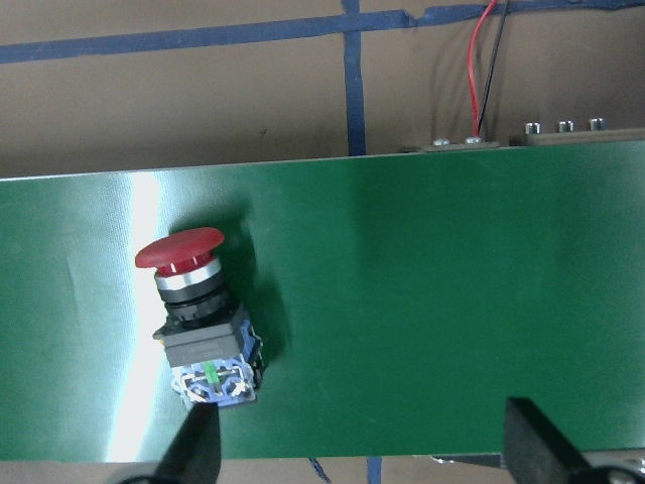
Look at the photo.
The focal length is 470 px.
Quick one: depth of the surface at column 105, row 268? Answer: 0.231 m or so.
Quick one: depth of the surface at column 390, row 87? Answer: 0.273 m or so.
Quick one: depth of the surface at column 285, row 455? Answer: 0.242 m or so.
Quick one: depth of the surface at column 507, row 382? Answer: 0.230 m or so.
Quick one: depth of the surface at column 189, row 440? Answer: 0.121 m or so.
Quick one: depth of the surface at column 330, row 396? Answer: 0.237 m or so.
